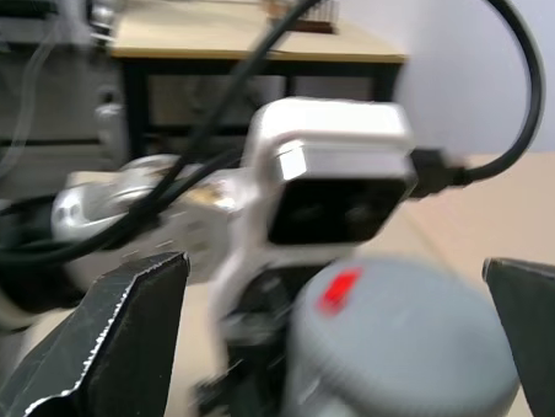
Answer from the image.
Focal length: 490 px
Prompt: farther from camera: the spot at (145,293) or the spot at (130,166)?
A) the spot at (145,293)
B) the spot at (130,166)
Response: B

Prompt: What's the range from the camera to the spot at (117,290)?
A) 38mm
B) 146mm
C) 75mm
D) 19mm
Response: C

Prompt: Range to the spot at (462,365)?
A) 58mm
B) 104mm
Response: B

Prompt: What's the camera depth reading for the spot at (5,304)?
A) 254mm
B) 525mm
Response: A

Prompt: distance camera the spot at (100,389)
A) 61mm
B) 117mm
C) 222mm
D) 424mm
Response: A

Prompt: how far apart the spot at (462,365) and the spot at (5,304)
A) 236mm
B) 151mm
C) 97mm
Response: A

